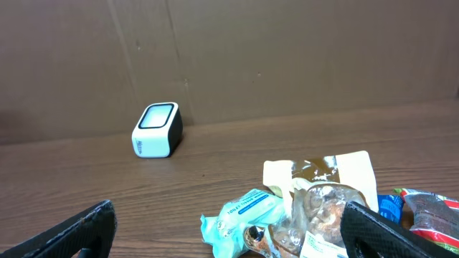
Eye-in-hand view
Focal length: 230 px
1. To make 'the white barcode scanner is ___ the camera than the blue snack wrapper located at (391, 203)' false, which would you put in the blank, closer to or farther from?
Closer to.
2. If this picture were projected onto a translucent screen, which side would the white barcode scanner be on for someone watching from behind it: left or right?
Right.
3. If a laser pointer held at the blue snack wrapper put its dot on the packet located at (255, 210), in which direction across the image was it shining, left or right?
Left.
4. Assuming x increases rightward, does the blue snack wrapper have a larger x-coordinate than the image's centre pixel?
Yes.
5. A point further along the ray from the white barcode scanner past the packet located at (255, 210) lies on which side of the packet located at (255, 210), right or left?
Right.
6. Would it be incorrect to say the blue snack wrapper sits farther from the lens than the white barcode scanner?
Yes.
